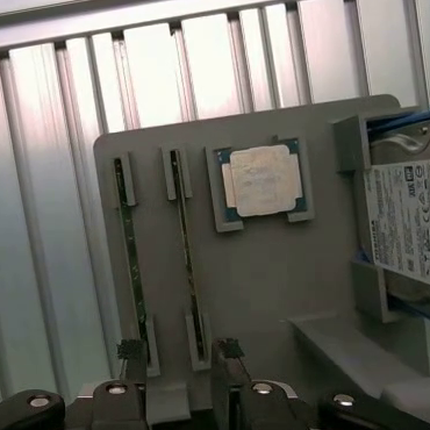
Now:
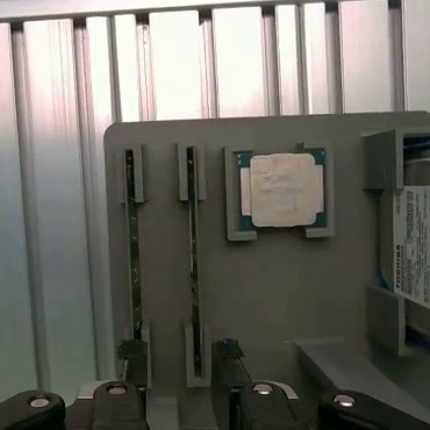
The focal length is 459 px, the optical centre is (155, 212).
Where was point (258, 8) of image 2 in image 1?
[224, 15]
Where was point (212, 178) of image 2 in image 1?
[196, 176]
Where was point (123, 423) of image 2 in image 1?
on the gripper
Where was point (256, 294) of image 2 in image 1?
[248, 279]
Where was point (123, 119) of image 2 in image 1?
[110, 129]
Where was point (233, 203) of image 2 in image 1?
[218, 198]
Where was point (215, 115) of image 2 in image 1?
[194, 118]
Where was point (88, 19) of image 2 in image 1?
[68, 41]
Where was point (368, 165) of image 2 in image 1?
[340, 149]
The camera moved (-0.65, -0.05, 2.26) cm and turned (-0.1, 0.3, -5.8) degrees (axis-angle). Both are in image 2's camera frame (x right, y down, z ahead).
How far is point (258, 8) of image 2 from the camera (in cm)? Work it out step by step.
Same point in image 1: (224, 15)
Lens distortion: small
Corrected for the turn = (224, 15) rotated by (0.1, -0.3, 5.8) degrees = (241, 22)
Parallax in x = 241 - 258 = -17 px
Pixels from centre = 241 - 155 = 86 px
Depth = (focal length × move right - pixels from centre × move ahead) / parallax = (459 × (-0.65) - 86 × 2.26) / (-17) = (-298.35 - 194.36) / (-17) = -492.71 / (-17) = 29.0 cm
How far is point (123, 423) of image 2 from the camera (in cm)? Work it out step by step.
Same point in image 1: it moves with the camera, so can't triangulate
Depth ≈ 9.0 cm
